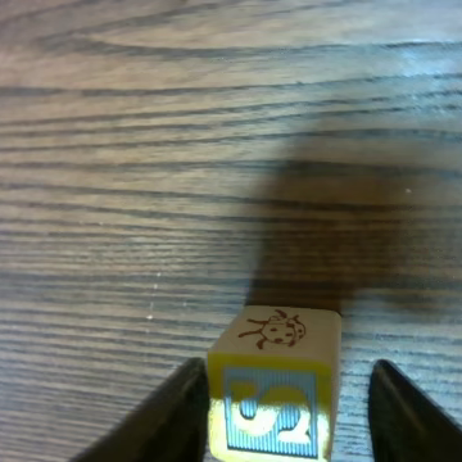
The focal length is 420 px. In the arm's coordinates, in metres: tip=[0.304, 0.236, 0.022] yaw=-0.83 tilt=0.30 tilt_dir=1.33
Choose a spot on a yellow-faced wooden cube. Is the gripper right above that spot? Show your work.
Yellow-faced wooden cube: pixel (273, 353)
Where the gripper would land: (285, 382)
Error right in the picture ~ -0.002 m
Error up in the picture ~ 0.006 m
Picture right, in the arm's axes = (cos(yaw), sin(yaw)) = (cos(-0.83), sin(-0.83)) = (0.675, -0.738)
Picture up, in the arm's axes = (-sin(yaw), cos(yaw)) = (0.738, 0.675)
Move = error right * picture right + error up * picture up = -0.002 * (0.675, -0.738) + 0.006 * (0.738, 0.675) = (0.003, 0.006) m
Goal = tip + move = (0.304, 0.236) + (0.003, 0.006) = (0.307, 0.242) m
Distance to move = sqrt(0.003**2 + 0.006**2) = 0.007 m
Lined up (within 0.02 m)? 0.007 < 0.02, so yes
